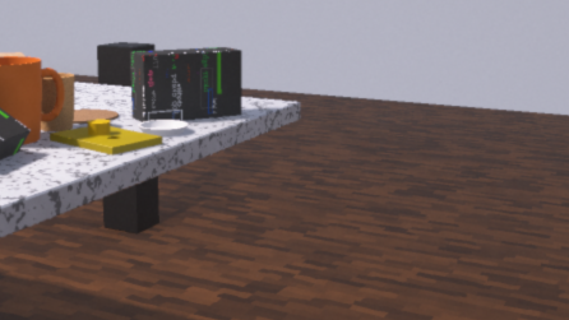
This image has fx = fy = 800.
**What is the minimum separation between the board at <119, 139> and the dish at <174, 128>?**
Roughly 0.6 in

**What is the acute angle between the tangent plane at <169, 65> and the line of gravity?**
Roughly 0 degrees

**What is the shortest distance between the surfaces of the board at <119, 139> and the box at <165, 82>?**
Roughly 2.8 in

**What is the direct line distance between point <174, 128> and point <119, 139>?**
Roughly 4.6 in

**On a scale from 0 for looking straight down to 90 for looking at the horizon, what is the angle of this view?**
Roughly 76 degrees

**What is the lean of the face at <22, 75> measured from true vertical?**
Roughly 1 degree

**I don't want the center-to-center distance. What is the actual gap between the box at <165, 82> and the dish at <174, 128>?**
Roughly 1.2 in

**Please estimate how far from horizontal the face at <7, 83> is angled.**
Roughly 88 degrees

